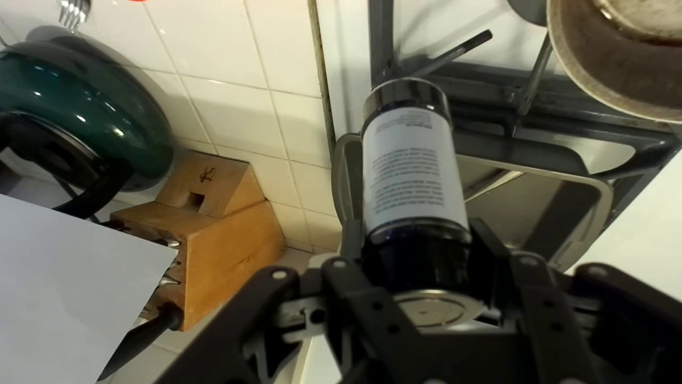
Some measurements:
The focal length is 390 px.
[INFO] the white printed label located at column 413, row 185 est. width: 3.9 centimetres
